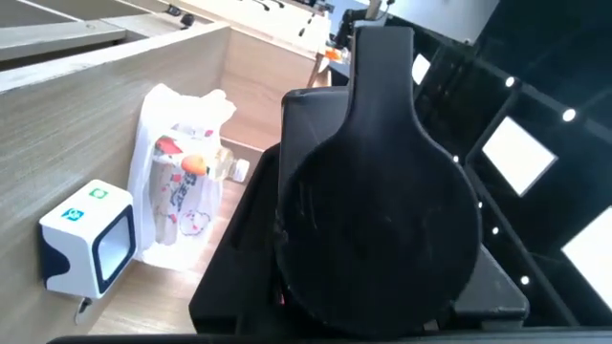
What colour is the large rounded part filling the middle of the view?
Black
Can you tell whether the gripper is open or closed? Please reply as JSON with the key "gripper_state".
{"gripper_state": "can't tell"}
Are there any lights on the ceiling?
Yes, there are.
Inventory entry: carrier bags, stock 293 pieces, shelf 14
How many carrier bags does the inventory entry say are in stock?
The entry lists 293 pieces in stock.
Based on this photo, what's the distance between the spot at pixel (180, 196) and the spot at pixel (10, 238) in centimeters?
34 centimeters.
